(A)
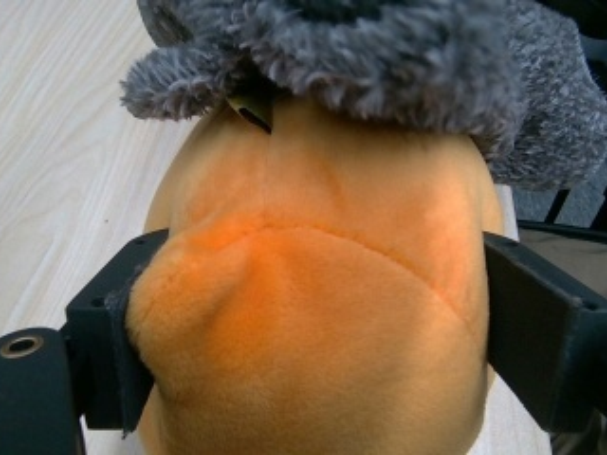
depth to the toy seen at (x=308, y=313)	67 millimeters
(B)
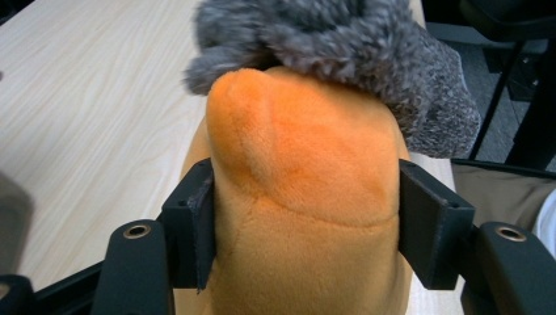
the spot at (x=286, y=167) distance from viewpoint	76 millimeters
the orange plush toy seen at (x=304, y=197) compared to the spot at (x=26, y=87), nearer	the orange plush toy seen at (x=304, y=197)
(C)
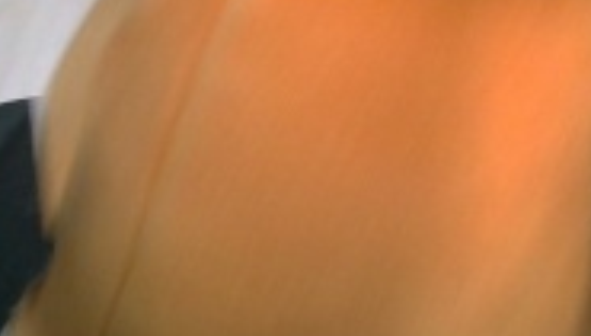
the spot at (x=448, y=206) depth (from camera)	81 millimeters
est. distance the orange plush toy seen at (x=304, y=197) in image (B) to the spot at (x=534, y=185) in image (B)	373 millimeters
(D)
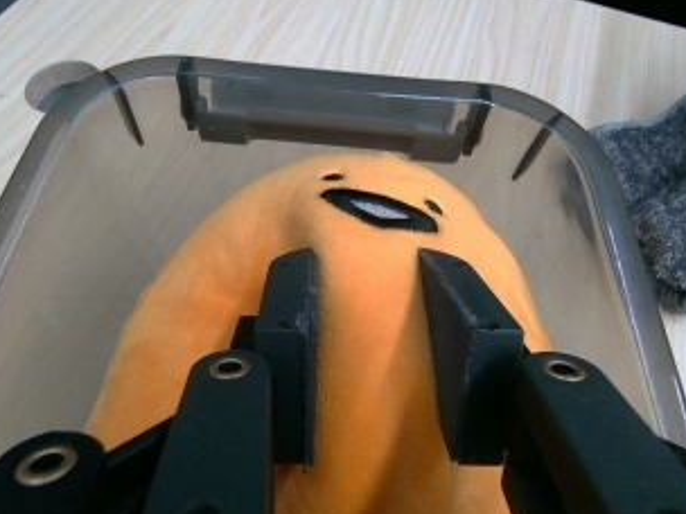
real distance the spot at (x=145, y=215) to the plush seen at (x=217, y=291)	80 millimeters
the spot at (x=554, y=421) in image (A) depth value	73 millimeters
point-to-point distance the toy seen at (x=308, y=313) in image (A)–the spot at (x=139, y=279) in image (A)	31 millimeters
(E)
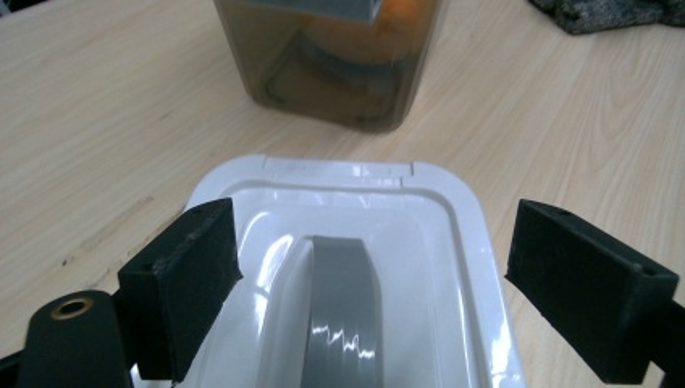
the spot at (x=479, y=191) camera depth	223 millimeters
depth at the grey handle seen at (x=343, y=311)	131 millimeters
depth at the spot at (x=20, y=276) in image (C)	83 millimeters
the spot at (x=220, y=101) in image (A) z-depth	82 millimeters
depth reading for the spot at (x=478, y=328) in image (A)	78 millimeters
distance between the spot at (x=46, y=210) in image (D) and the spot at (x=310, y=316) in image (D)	90 millimeters
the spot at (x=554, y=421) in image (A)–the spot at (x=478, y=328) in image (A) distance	19 millimeters
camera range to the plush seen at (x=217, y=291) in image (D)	116 millimeters
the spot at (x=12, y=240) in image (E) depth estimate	196 millimeters
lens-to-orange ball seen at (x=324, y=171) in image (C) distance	79 millimeters
